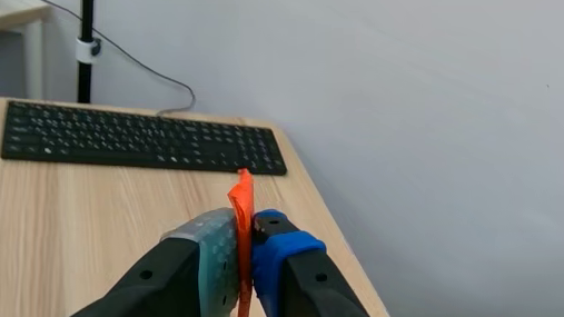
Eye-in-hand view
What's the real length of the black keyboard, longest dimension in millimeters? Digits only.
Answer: 402
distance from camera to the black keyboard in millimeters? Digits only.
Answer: 592
